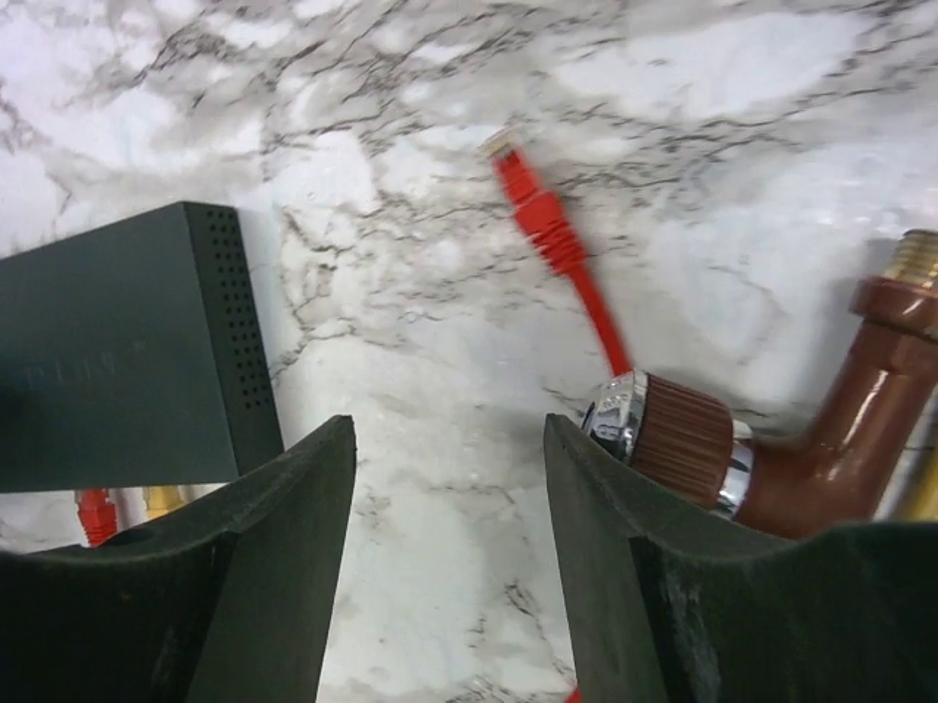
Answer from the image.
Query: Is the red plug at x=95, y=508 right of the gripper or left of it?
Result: left
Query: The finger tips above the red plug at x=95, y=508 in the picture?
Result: yes
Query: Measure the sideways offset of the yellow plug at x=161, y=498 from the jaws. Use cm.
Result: 11.9 cm left
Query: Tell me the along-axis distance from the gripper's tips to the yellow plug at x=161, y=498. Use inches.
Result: 0.9 in
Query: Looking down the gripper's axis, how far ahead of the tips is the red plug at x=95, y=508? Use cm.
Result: 3.0 cm
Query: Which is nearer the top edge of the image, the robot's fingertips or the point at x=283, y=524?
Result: the robot's fingertips
